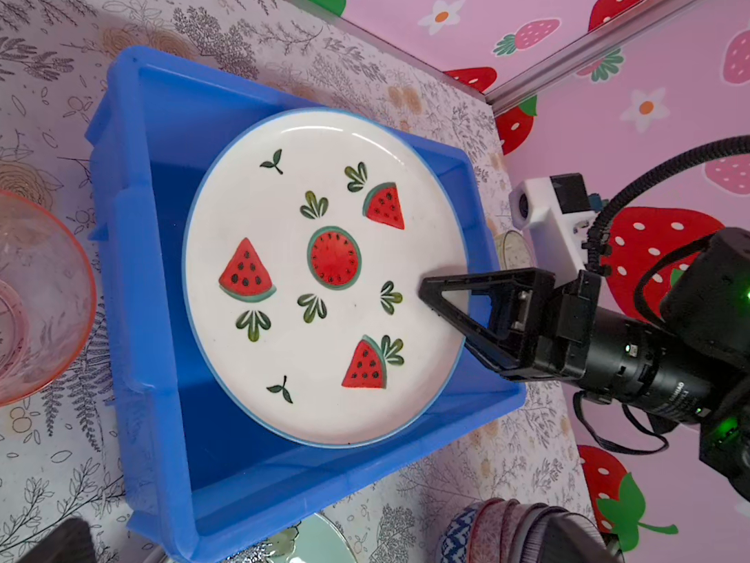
(1) How far sideways must you move the gripper to be aligned with the watermelon-print plate at (324, 224)?
Solution: 0.5 cm right
(2) How far past the fingertips, in the pointing direction, is the watermelon-print plate at (324, 224)?
Solution: about 23.6 cm
